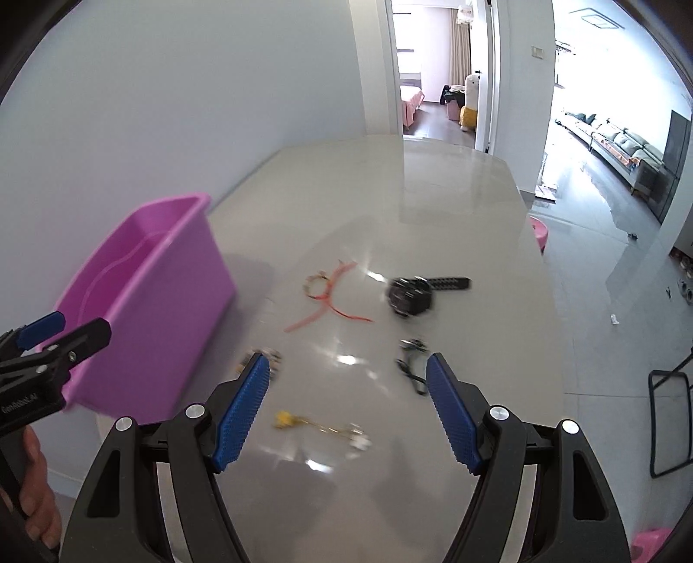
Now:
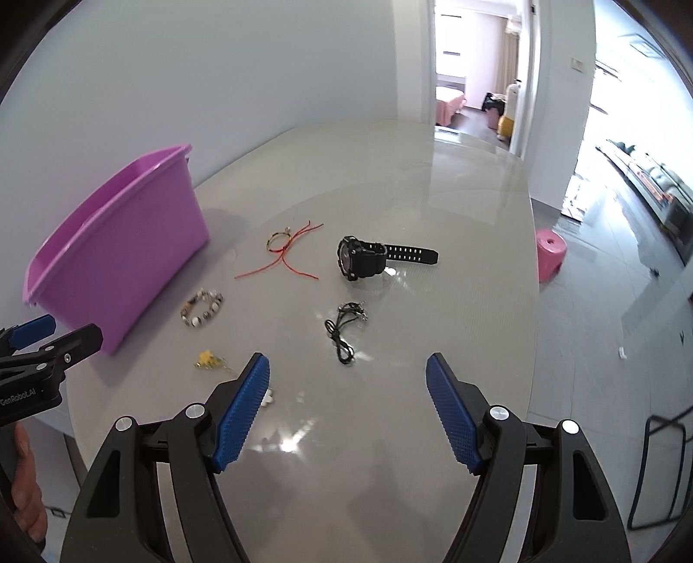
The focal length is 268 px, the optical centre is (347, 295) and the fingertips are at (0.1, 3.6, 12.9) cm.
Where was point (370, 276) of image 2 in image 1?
[421, 311]
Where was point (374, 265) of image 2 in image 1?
[426, 302]
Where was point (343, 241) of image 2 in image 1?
[394, 284]
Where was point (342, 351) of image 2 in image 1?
[419, 385]
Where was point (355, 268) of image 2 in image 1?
[413, 309]
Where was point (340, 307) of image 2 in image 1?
[403, 345]
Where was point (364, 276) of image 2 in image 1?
[416, 312]
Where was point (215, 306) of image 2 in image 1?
[276, 364]
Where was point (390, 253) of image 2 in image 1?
[432, 286]
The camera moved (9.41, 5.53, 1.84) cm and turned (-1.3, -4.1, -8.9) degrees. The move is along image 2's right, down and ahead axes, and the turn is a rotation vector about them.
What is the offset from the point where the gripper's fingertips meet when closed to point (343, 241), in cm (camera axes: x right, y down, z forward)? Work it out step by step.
Match in image 1: (394, 284)
Lens distortion: small
With the camera's turn undone = (394, 284) rotated by (1.3, 4.1, 8.9) degrees = (416, 287)
Parallax in x = 416 - 343 = 73 px
Pixels from centre = 416 - 347 = 69 px
Depth = (focal length * move right - pixels from centre * move ahead) / parallax = (268 * 9.41 - 69 * 1.84) / 73 = (2521.88 - 126.96) / 73 = 2394.92 / 73 = 32.8 cm
Right of the camera ~ -0.5 cm
Down from the camera ~ -6.8 cm
From the fingertips = (right, down, depth) - fingertips = (-0.5, -6.8, 32.8) - (0.1, 3.6, 12.9) = (-0.6, -10.4, 19.9) cm
Would the fingertips close on that exact spot? no
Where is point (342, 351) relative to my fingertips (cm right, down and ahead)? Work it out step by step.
Match in image 1: (419, 385)
Lens distortion: small
With the camera's turn undone = (419, 385) rotated by (1.3, 4.1, 8.9) degrees = (425, 392)
Parallax in x = 425 - 342 = 83 px
Pixels from centre = 425 - 347 = 78 px
Depth = (focal length * move right - pixels from centre * move ahead) / parallax = (268 * 9.41 - 78 * 1.84) / 83 = (2521.88 - 143.52) / 83 = 2378.36 / 83 = 28.7 cm
Right of the camera = (x - centre x) * depth / focal length = (342 - 347) * 28.7 / 268 = -0.5 cm
Down from the camera = (y - centre y) * depth / focal length = (351 - 295) * 28.7 / 268 = 6.0 cm
From the fingertips = (right, down, depth) - fingertips = (-0.5, 6.0, 28.7) - (0.1, 3.6, 12.9) = (-0.6, 2.4, 15.8) cm
Would the fingertips close on that exact spot? no
